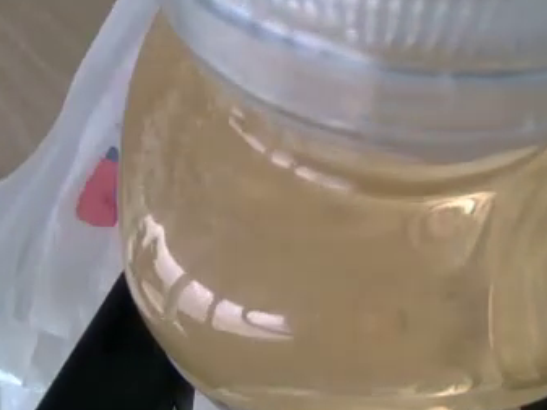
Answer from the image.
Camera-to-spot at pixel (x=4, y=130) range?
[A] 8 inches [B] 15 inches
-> [B]
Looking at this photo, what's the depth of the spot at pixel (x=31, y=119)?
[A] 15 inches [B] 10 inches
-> [A]
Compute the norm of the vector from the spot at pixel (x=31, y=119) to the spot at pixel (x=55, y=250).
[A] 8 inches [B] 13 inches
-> [A]
